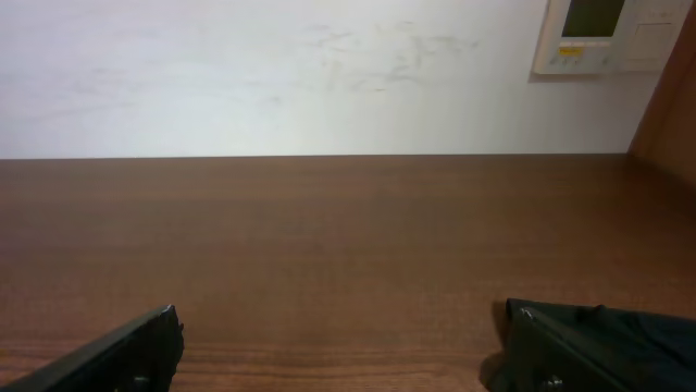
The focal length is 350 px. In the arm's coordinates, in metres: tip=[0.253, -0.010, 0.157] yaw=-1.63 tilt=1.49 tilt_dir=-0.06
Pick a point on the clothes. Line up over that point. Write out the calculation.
Clothes: pixel (642, 328)
Where the gripper would land: below the picture
Error right in the picture ≈ 0.245 m
Error up in the picture ≈ 0.136 m
Picture right, in the arm's axes = (cos(yaw), sin(yaw)) = (cos(-1.63), sin(-1.63)) = (-0.059, -0.998)
Picture up, in the arm's axes = (-sin(yaw), cos(yaw)) = (0.998, -0.059)
Move = error right × picture right + error up × picture up = 0.245 × (-0.059, -0.998) + 0.136 × (0.998, -0.059) = (0.121, -0.253) m
New position = tip + move = (0.253, -0.010) + (0.121, -0.253) = (0.374, -0.263) m
Distance to move = √(0.121² + (-0.253)²) = 0.280 m
Lined up already (within 0.02 m)? 0.280 ≥ 0.02, so no
